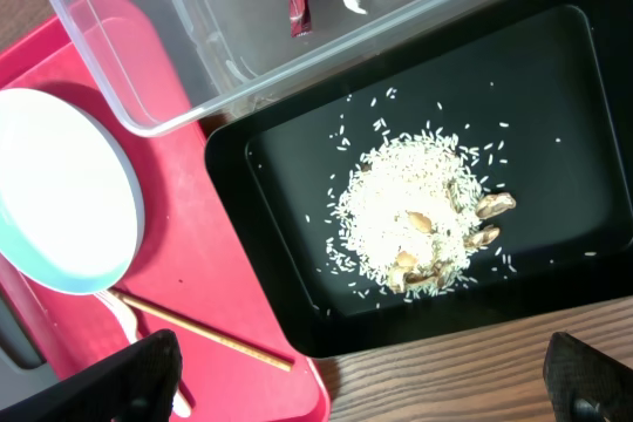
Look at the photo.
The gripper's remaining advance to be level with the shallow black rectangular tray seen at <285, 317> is 162 mm.
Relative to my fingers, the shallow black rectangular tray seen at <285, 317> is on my left.
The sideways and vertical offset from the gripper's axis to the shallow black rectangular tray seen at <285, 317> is 60 mm to the left and 127 mm down.
